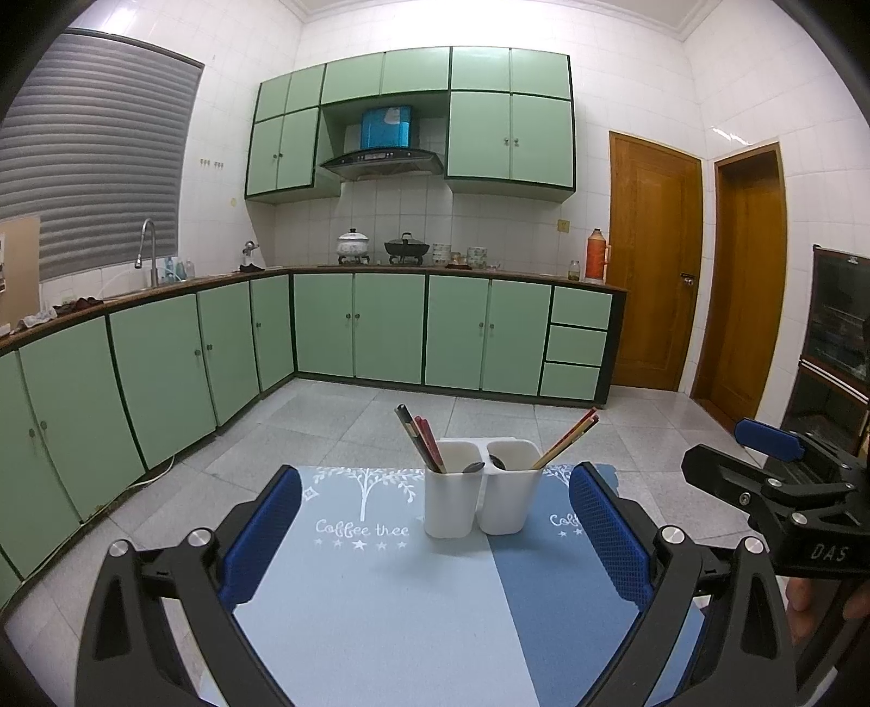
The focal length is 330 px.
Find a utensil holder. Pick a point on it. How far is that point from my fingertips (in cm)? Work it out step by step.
Where the fingertips would meet: at (435, 456), depth ≈ 13.1 cm
Utensil holder: at (448, 494), depth ≈ 38.0 cm
Forward = object depth - fingertip depth = 38.0 - 13.1 = 24.9 cm
Right of the fingertips ≈ 1.6 cm
Down from the fingertips ≈ 11.4 cm
Distance = √(forward² + right² + down²) = √(24.9² + 1.6² + 11.4²) = 27.4 cm
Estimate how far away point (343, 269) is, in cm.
197.9
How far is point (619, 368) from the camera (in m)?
2.424
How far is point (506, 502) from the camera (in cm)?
39.5
